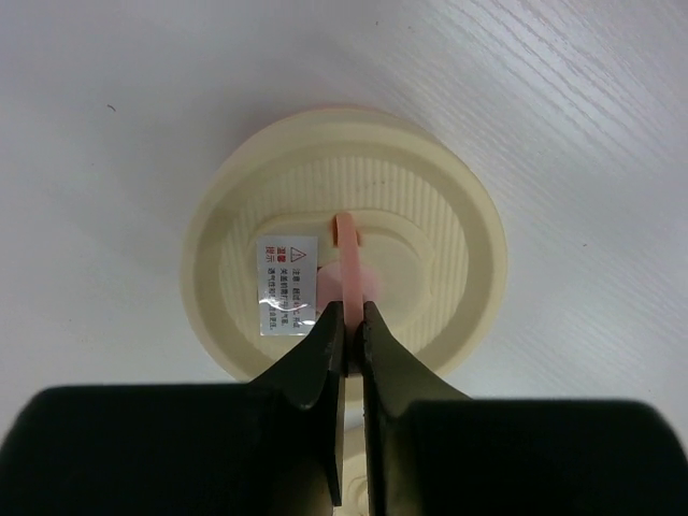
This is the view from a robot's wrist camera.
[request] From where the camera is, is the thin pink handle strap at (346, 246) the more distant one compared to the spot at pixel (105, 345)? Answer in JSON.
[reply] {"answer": false}
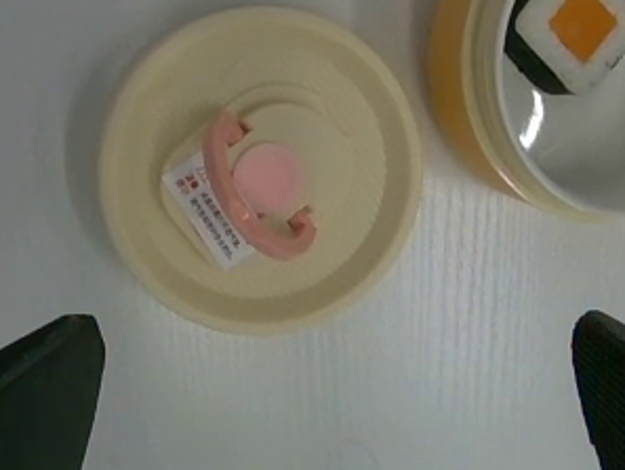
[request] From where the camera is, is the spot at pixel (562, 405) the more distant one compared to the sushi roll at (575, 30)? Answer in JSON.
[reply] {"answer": true}
